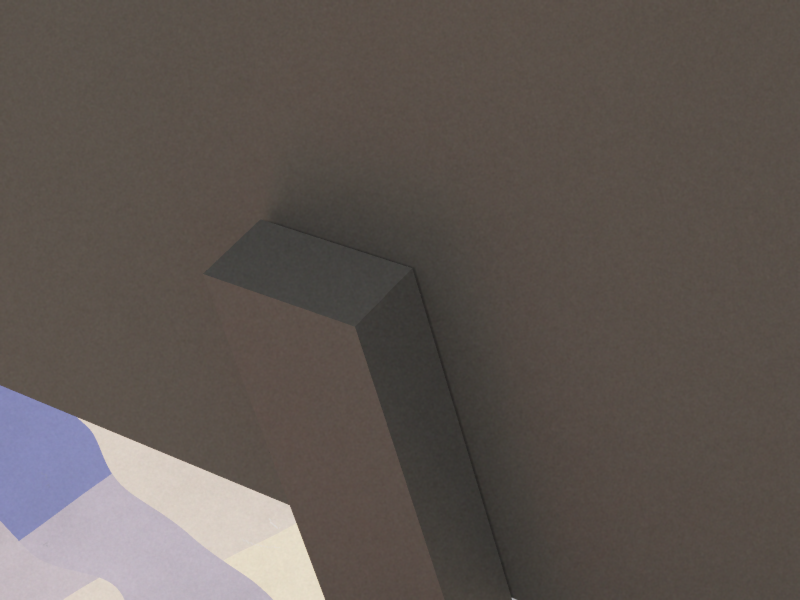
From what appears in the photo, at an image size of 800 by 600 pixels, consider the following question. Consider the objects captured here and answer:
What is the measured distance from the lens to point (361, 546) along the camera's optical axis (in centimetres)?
69.5

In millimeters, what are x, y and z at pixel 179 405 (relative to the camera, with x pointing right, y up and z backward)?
(-72, -34, -771)

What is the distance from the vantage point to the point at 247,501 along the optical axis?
99.5 cm

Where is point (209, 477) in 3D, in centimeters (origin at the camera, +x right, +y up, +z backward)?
(-8.1, -7.6, -101.2)

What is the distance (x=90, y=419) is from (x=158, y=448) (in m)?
0.033

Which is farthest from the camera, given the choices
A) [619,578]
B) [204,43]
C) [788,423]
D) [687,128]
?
[619,578]

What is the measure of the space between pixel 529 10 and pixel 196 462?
29.9 cm

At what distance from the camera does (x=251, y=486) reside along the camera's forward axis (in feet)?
2.548

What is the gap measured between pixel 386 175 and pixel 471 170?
0.032 metres

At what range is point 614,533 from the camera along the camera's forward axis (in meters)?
0.655

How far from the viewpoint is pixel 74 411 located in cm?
82.5

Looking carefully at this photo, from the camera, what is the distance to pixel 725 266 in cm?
55.0

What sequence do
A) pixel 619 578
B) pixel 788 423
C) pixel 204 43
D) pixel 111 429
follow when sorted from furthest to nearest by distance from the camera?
1. pixel 111 429
2. pixel 619 578
3. pixel 204 43
4. pixel 788 423

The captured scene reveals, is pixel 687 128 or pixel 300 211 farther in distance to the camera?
pixel 300 211

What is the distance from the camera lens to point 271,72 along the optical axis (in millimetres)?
615

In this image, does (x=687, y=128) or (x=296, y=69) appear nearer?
(x=687, y=128)

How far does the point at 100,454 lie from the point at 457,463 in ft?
1.305

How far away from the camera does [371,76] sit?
1.931 ft

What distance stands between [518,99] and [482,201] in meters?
0.043

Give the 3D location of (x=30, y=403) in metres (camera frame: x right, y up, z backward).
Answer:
(-0.168, -0.047, -1.078)

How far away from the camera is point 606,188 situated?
559 millimetres

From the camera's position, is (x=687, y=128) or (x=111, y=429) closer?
(x=687, y=128)

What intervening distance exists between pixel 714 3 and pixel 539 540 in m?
0.230
